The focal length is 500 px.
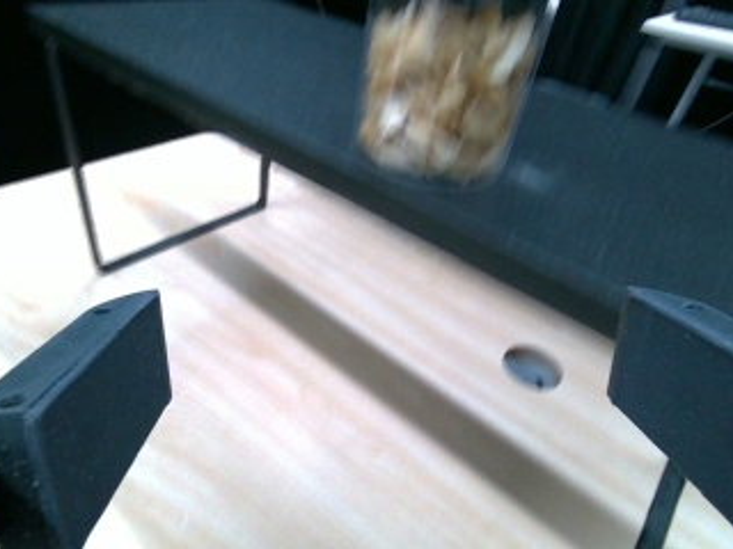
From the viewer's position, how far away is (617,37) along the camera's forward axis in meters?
2.130

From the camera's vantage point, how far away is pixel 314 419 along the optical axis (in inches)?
13.30

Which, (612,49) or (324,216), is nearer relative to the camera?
(324,216)

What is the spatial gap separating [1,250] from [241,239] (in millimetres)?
206

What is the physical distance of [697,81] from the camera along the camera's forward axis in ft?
6.047

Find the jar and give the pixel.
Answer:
(447, 85)

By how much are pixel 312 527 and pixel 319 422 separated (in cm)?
7.1

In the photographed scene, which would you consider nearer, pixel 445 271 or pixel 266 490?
pixel 266 490

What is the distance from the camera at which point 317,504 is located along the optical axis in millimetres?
292

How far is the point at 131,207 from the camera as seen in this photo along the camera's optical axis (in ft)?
1.625

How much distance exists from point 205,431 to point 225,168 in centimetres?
36.0

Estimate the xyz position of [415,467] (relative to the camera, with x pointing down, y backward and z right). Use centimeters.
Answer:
(12.5, -32.3, 3.1)

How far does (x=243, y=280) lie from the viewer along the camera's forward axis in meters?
0.436

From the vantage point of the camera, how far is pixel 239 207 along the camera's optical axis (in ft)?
1.726

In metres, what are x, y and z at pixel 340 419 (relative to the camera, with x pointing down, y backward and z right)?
(0.100, -0.341, -0.018)

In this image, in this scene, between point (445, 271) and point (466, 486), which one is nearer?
point (466, 486)

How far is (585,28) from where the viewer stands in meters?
2.202

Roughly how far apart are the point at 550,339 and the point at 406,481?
0.654 feet
